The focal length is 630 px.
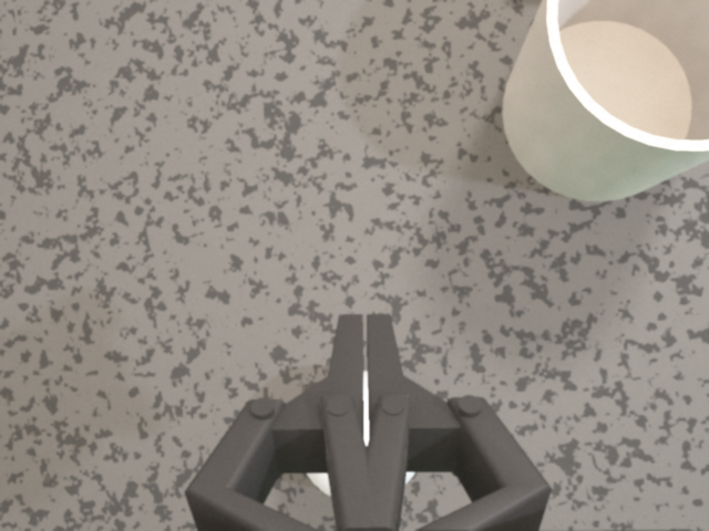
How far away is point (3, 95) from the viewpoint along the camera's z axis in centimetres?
33.3

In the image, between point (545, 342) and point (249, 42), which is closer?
point (545, 342)

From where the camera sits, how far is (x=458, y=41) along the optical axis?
0.311 m

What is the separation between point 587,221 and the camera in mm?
301

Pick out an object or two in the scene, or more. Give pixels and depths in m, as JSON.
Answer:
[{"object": "mug", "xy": [625, 77], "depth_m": 0.298}]

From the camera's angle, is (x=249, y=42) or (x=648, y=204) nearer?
(x=648, y=204)

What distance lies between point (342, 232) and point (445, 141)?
0.068 meters

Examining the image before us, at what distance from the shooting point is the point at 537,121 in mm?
247

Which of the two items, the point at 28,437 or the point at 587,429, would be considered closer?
the point at 587,429

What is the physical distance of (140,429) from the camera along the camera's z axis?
12.47 inches

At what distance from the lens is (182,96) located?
0.324m

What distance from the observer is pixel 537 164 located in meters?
0.283

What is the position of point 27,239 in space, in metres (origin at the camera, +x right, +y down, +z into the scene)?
(-0.172, -0.014, 0.328)

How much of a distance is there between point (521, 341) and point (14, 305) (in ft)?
0.851

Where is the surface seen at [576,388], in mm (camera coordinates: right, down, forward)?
(106, 59, 297)

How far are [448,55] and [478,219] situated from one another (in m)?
0.083

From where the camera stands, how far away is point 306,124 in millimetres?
317

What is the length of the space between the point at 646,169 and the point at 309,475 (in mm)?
180
